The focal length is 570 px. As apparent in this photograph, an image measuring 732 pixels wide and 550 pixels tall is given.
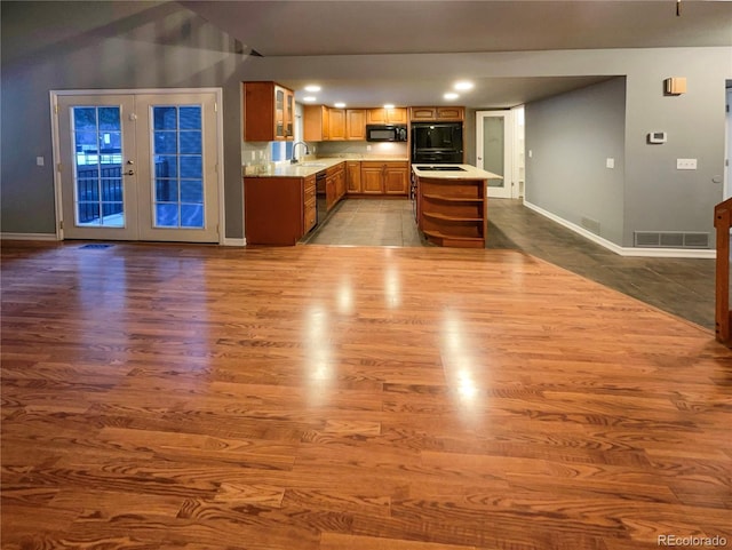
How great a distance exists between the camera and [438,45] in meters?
6.00

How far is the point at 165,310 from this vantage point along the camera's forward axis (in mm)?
4211

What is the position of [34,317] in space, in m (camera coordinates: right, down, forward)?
(-2.33, 0.30, 4.00)

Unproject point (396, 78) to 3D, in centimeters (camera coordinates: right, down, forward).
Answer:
(36, -231, 666)

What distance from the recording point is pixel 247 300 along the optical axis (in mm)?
4527

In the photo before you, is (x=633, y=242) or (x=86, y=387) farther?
(x=633, y=242)

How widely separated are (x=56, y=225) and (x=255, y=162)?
9.05ft

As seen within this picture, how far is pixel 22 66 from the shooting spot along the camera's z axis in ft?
23.7

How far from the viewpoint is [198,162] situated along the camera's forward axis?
7141 millimetres

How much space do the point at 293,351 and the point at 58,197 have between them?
567cm

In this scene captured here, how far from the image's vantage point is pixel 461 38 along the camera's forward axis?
18.6ft

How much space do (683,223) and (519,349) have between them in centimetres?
419

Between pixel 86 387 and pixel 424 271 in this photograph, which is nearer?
pixel 86 387

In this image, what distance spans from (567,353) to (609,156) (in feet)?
14.2

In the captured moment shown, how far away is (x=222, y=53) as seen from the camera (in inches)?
268

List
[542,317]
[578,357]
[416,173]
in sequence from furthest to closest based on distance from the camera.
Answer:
1. [416,173]
2. [542,317]
3. [578,357]

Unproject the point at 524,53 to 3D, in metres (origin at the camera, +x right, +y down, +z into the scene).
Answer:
(1.76, -2.47, 6.33)

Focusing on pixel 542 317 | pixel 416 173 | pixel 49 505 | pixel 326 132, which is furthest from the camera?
pixel 326 132

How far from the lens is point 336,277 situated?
17.5 feet

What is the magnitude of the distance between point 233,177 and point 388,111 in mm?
6350

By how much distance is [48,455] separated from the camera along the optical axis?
85.0 inches

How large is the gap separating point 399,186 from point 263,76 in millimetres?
6282

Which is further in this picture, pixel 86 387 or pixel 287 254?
pixel 287 254
